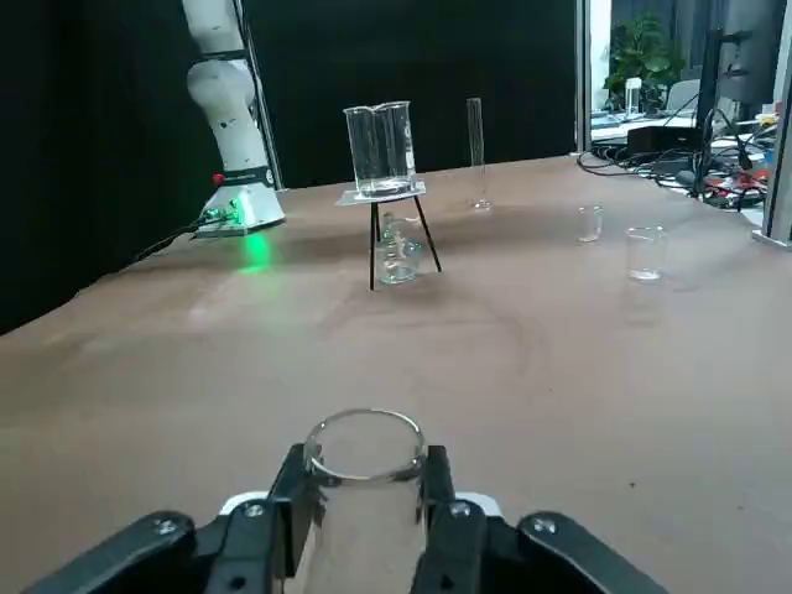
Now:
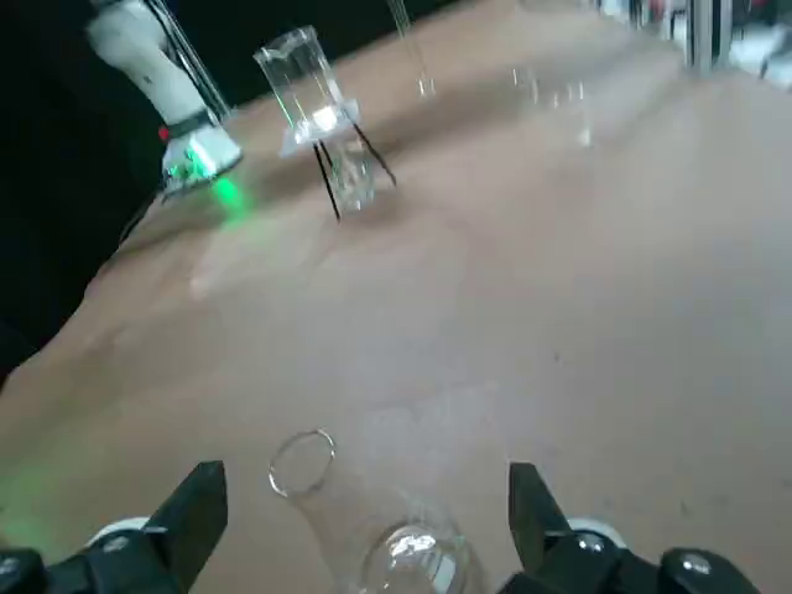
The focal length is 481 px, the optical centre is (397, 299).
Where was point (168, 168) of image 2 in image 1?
[209, 210]
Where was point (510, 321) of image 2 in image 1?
[565, 433]
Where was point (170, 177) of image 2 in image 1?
[207, 218]
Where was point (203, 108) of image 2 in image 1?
[264, 167]
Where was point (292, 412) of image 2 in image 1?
[264, 474]
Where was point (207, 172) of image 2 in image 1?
[244, 223]
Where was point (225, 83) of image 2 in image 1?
[288, 161]
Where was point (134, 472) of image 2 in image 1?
[33, 498]
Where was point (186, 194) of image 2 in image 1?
[215, 239]
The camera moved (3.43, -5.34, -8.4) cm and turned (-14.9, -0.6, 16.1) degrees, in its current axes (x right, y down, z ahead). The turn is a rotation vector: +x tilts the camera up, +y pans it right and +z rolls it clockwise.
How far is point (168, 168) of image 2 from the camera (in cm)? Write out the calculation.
Match in image 1: (209, 210)
Lens distortion: small
Corrected for the turn = (209, 210) rotated by (14.9, 0.6, -16.1) degrees = (165, 135)
Parallax in y = 135 - 168 = -33 px
Pixels from centre = 135 - 299 = -164 px
Depth = (focal length * move down - pixels from centre * move ahead) / parallax = (481 * (-5.34) - (-164) * (-8.4)) / (-33) = (-2568.54 - 1377.6) / (-33) = -3946.14 / (-33) = 119.6 cm
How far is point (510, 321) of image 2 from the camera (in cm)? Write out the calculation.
Match in image 1: (565, 433)
Lens distortion: small
Corrected for the turn = (565, 433) rotated by (14.9, 0.6, -16.1) degrees = (579, 256)
Parallax in x = 579 - 510 = 69 px
Pixels from centre = 579 - 397 = 182 px
Depth = (focal length * move right - pixels from centre * move ahead) / parallax = (481 * 3.43 - 182 * (-8.4)) / 69 = (1649.83 - (-1528.8)) / 69 = 3178.63 / 69 = 46.1 cm
